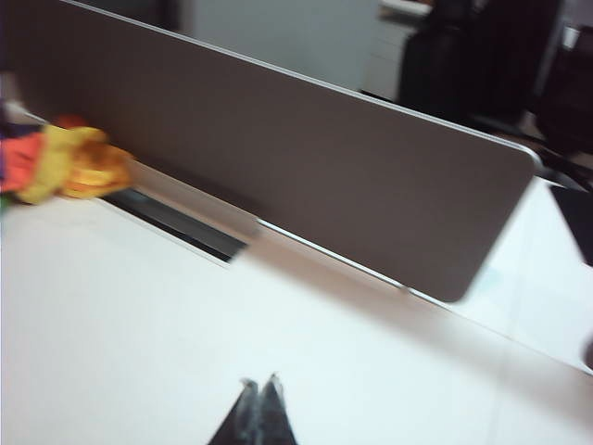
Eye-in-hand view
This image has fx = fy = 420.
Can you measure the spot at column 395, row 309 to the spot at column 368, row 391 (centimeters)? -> Approx. 18.8 cm.
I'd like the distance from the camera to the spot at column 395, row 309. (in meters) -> Approx. 0.790 m.
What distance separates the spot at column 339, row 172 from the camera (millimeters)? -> Approx. 749 mm.
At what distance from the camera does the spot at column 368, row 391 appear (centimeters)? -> Approx. 64.7 cm.
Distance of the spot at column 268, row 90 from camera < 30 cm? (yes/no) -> No.
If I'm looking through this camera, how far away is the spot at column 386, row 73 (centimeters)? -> Approx. 336.1 cm.
